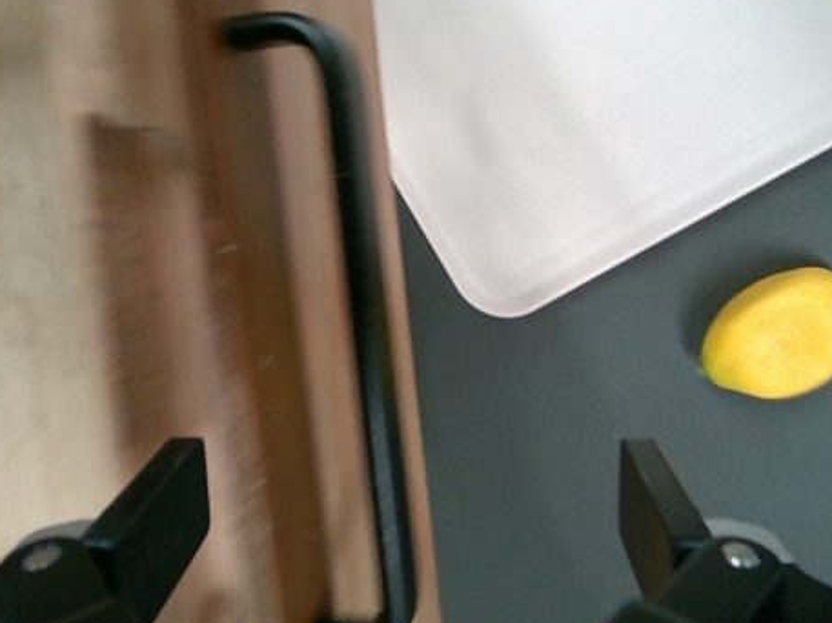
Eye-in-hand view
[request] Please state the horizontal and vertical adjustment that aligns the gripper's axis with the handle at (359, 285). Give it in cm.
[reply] Left by 1.2 centimeters, up by 3.3 centimeters
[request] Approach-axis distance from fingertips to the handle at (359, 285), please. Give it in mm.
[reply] Approximately 20 millimeters
